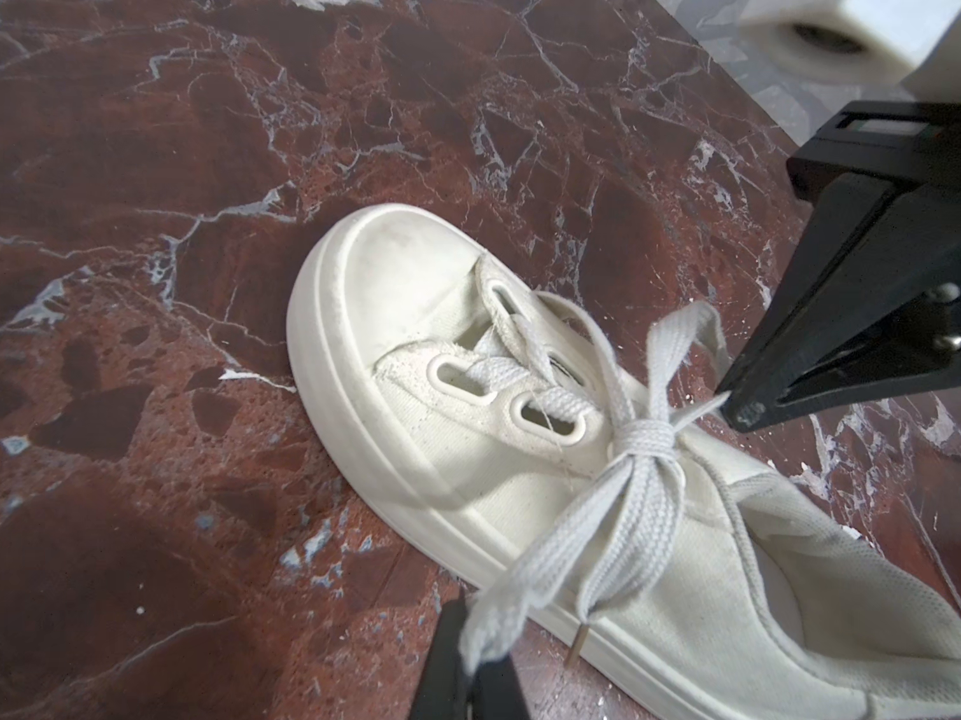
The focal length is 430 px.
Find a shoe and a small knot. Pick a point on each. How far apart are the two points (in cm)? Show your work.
Shoe: pixel (610, 523), depth ≈ 11.8 cm
Small knot: pixel (645, 436), depth ≈ 12.5 cm
Gap across the image ≈ 2.5 cm
Depth gap = 12.5 - 11.8 = 0.7 cm
Total distance = √(gap across the image² + depth gap²) = √(2.5² + 0.7²) = 2.6 cm
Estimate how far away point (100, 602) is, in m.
0.13
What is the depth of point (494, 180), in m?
0.27
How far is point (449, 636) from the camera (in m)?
0.08
